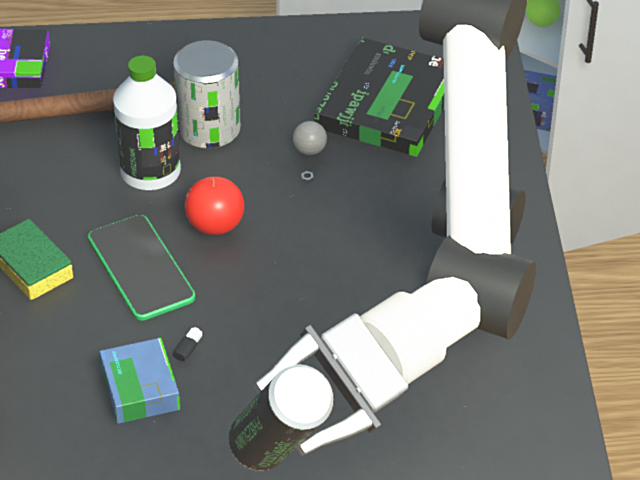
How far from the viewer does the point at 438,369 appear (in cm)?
203.3

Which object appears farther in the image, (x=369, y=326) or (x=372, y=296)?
(x=372, y=296)

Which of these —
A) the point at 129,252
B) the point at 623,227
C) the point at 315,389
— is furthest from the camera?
the point at 623,227

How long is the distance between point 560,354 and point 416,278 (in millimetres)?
186

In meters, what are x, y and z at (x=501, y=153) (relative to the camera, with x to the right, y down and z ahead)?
(0.159, -0.076, 1.694)

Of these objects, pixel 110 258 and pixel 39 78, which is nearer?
pixel 110 258

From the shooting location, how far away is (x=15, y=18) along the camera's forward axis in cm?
393.5

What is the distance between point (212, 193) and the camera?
7.002 feet

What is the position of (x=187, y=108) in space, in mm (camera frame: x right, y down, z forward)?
(-153, -152, 2233)

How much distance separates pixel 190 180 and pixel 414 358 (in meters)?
0.69

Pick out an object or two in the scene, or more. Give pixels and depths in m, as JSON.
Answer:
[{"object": "ball", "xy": [309, 138], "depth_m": 2.238}, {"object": "box", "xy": [385, 97], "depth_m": 2.300}]

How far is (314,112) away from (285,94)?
1.90 inches

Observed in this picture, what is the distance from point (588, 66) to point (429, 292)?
1.59 metres

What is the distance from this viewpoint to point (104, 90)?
7.581 feet

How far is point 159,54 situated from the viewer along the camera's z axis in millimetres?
2395

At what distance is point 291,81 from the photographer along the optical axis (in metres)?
2.36

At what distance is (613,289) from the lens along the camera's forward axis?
3.40m

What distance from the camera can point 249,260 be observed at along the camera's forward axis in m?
2.15
